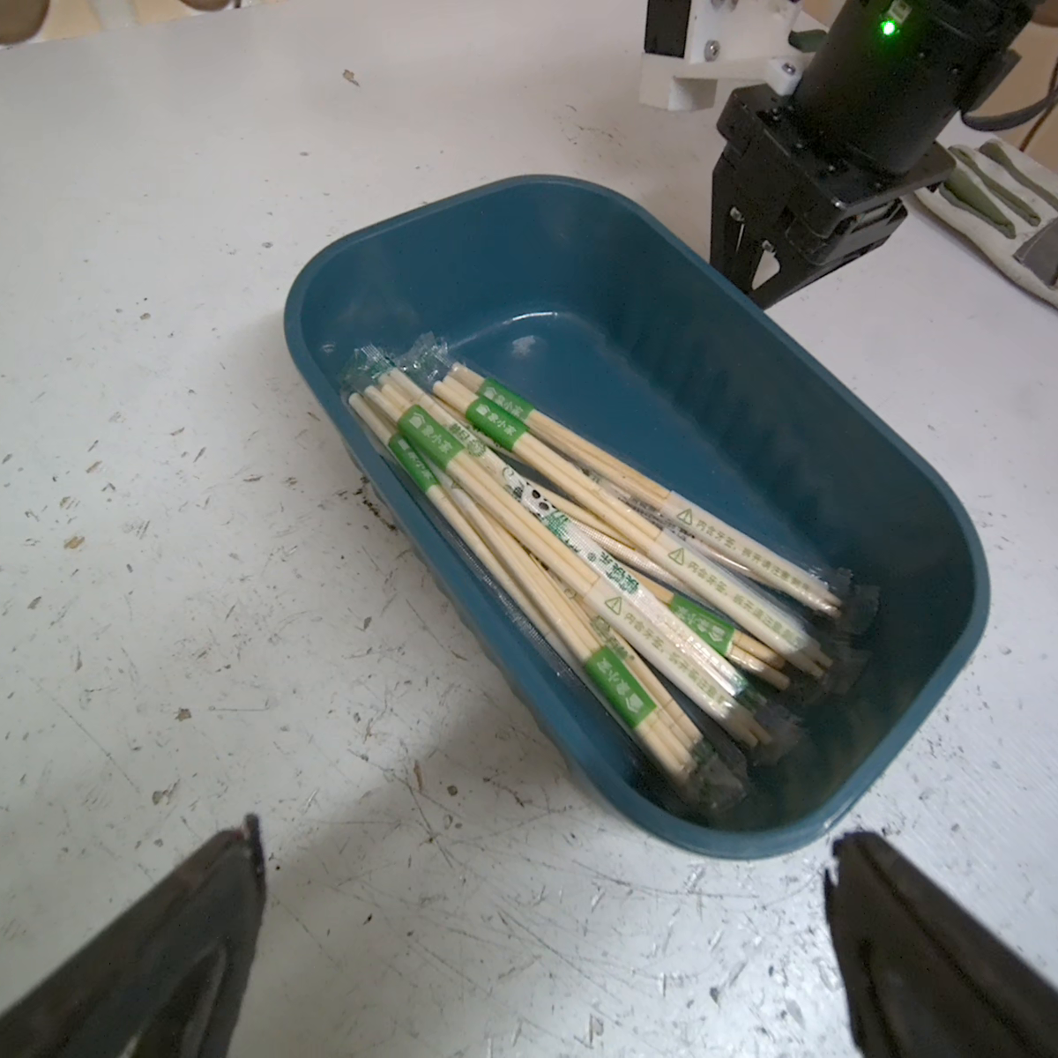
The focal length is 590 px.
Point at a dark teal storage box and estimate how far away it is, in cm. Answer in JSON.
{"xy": [536, 270], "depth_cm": 31.3}
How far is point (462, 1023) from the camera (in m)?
0.172
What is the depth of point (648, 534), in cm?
25.5
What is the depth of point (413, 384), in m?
0.271
